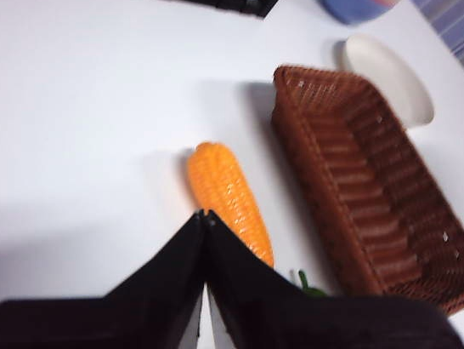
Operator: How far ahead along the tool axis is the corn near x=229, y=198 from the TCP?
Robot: Approximately 18.4 cm.
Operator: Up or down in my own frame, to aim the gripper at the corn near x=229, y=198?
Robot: Down.
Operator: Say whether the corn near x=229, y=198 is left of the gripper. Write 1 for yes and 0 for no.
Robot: 0
